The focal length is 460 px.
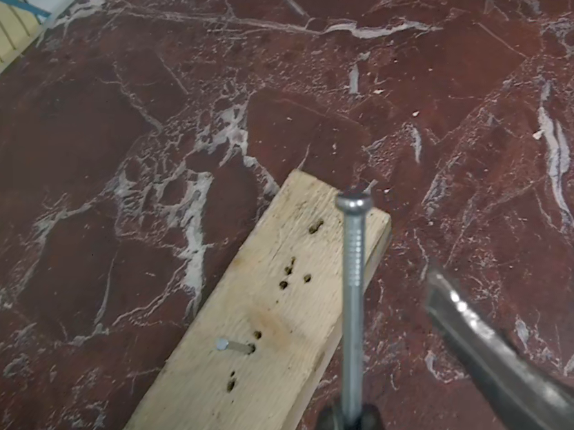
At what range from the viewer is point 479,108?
0.37 metres

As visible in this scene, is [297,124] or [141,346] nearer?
[141,346]

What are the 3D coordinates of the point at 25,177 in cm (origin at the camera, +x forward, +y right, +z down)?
(43.7, -22.3, -3.4)

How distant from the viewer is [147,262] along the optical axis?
0.38 m

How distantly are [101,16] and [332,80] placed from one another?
0.892ft

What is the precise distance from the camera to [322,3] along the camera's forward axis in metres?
0.46

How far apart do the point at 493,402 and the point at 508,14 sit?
422 mm

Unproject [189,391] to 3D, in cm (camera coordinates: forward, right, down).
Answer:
(29.1, -5.3, 9.4)

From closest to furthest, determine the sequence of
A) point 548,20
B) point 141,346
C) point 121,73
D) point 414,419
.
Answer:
point 414,419 → point 141,346 → point 548,20 → point 121,73

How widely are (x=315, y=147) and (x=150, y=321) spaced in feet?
0.57

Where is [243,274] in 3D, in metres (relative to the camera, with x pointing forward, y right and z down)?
(0.313, -0.025, 0.034)

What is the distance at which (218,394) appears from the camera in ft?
0.94

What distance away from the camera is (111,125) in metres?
0.44

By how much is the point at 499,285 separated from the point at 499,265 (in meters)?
0.01

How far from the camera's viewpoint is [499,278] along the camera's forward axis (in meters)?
0.31

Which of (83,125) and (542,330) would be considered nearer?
(542,330)

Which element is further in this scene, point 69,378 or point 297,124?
point 297,124

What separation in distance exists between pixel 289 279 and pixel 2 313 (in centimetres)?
22.6

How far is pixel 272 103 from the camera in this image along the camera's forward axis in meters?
0.42

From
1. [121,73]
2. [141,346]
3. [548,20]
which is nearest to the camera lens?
[141,346]

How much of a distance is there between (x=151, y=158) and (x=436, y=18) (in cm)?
29.1

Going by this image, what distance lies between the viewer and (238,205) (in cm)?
38.2

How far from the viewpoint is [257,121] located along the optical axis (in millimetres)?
414
